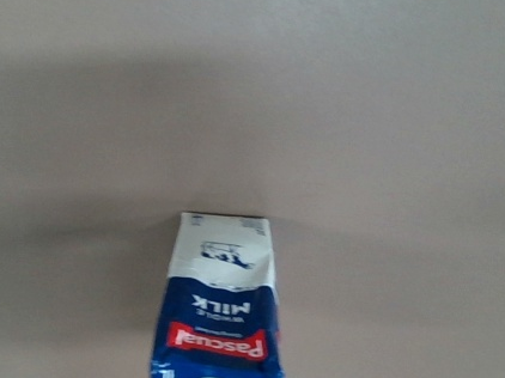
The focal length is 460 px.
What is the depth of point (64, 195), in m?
0.40
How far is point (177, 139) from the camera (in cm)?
37.9
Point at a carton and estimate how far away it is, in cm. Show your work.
Position in the image: (218, 353)
Edges: (153, 342), (278, 350)
Size in pixels = √((278 − 153)² + (350 − 342)²) = 125 px
Actual size ≈ 6.9 cm
Depth = focal length × actual size / size in pixels = 460 × 6.9 / 125 = 25.4 cm
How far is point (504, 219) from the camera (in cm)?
40.3
